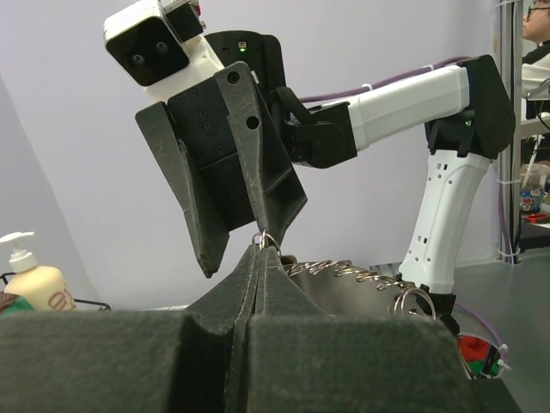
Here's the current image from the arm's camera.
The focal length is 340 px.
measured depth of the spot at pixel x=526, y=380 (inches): 18.5
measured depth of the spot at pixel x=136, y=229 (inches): 33.5
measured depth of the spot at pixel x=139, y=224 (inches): 33.3
